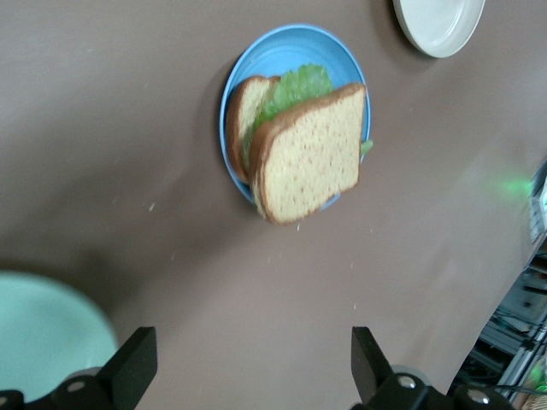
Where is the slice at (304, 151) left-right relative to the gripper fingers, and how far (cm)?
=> right: 3.6
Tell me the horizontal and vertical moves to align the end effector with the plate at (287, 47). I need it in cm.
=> right: 2.1, then up: 21.2
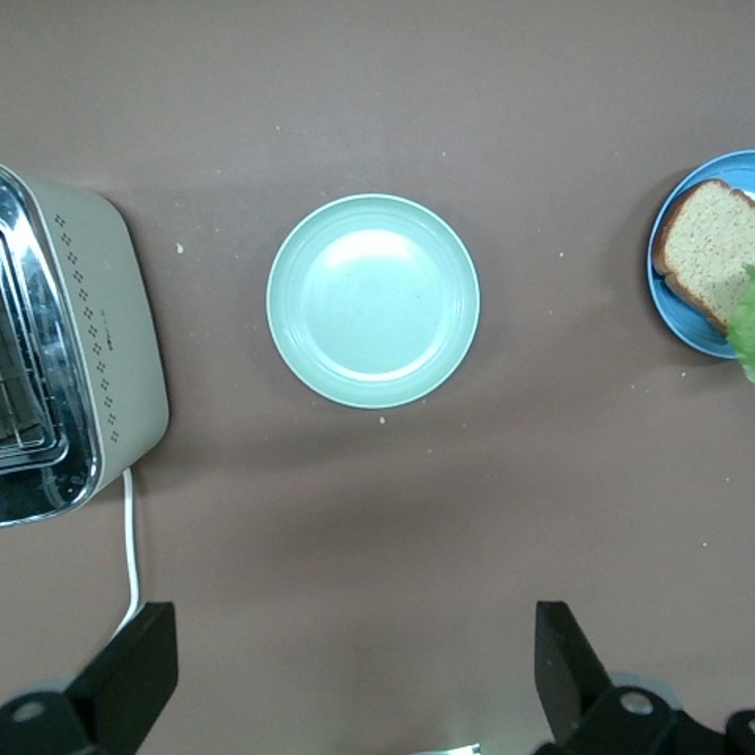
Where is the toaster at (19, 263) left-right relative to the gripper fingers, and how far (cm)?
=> left: 23.6
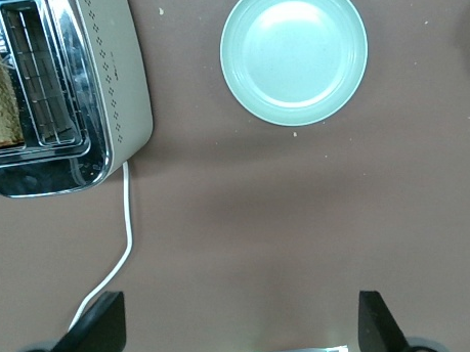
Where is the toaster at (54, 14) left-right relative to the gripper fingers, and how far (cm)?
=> left: 19.1
